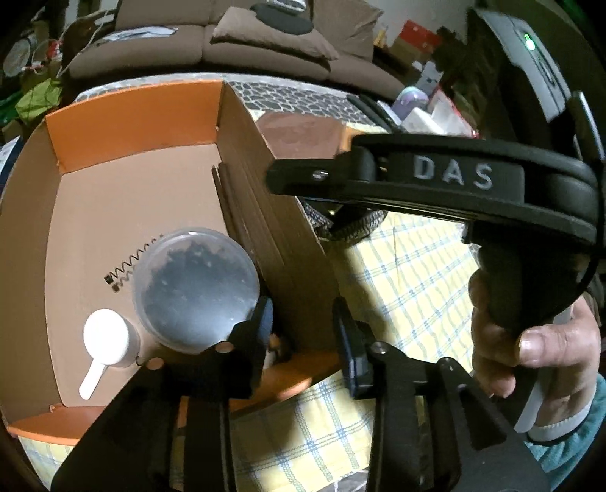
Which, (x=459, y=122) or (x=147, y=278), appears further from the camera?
(x=459, y=122)

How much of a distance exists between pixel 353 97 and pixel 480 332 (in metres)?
0.688

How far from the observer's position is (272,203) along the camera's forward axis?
0.176m

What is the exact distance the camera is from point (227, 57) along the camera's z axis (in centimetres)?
68.1

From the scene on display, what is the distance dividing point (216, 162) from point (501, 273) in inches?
11.61

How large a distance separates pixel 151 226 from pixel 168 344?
139mm

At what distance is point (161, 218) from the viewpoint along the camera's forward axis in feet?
0.676

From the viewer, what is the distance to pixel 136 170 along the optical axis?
0.718 feet

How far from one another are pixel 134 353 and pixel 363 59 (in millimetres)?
1866

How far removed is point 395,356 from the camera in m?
0.073

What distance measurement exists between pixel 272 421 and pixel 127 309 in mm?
155

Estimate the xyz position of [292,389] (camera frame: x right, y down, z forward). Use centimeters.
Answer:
(-0.4, 7.0, 9.7)

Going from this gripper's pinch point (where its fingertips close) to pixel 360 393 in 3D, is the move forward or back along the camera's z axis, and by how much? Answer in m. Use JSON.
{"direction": "back", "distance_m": 0.065}

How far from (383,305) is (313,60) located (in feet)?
3.550

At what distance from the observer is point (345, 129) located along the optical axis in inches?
13.68

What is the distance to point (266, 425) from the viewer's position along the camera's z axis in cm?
14.9

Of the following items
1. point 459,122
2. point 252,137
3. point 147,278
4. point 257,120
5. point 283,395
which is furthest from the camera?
point 459,122

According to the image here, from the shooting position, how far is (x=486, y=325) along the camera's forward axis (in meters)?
0.076

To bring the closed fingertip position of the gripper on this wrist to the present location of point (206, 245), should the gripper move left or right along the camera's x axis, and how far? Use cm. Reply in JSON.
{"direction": "left", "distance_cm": 6.3}

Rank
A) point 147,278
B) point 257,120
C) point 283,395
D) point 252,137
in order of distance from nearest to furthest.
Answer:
point 283,395 → point 147,278 → point 252,137 → point 257,120

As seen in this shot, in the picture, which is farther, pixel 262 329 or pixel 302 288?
pixel 302 288

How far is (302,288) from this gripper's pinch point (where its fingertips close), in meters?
0.031

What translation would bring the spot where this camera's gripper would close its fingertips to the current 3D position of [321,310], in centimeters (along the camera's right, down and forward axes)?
(1.4, 0.8, 1.6)

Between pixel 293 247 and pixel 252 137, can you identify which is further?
pixel 252 137

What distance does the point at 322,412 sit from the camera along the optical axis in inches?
6.57

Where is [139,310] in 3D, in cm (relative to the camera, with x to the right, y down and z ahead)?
(-9.5, 3.9, 10.9)

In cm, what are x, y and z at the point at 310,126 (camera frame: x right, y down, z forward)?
(1.4, -18.1, 33.0)
